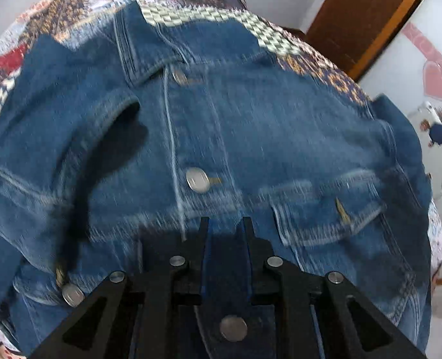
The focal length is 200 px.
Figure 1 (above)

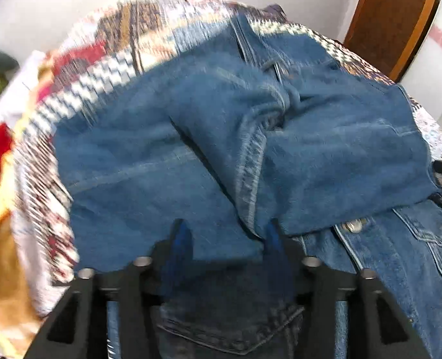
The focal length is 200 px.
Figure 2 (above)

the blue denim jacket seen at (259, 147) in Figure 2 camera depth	6 inches.
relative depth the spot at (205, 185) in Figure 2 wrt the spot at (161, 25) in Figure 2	-7 inches.
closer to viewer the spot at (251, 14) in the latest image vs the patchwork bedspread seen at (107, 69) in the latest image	The patchwork bedspread seen at (107, 69) in the latest image.
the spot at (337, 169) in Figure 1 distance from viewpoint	7 inches.
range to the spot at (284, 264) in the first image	3 inches.
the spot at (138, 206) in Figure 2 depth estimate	6 inches.
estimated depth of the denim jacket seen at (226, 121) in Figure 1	6 inches.
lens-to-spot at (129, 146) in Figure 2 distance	7 inches.
